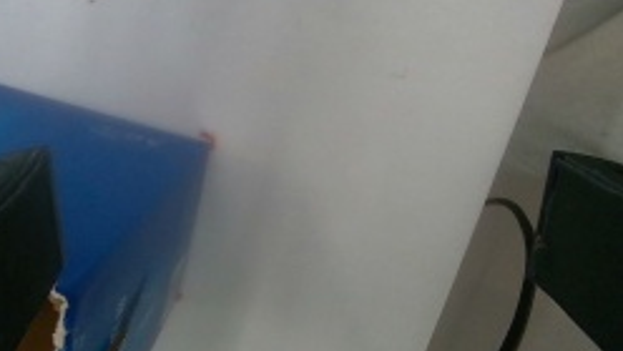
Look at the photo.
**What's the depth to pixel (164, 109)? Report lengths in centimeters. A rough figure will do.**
28 cm

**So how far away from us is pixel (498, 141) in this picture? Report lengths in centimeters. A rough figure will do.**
28 cm

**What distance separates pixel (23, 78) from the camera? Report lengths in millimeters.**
276 mm

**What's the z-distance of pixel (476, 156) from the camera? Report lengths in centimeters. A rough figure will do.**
28 cm

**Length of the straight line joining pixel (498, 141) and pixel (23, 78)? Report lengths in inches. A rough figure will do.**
10 in

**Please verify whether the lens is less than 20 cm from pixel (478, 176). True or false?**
False

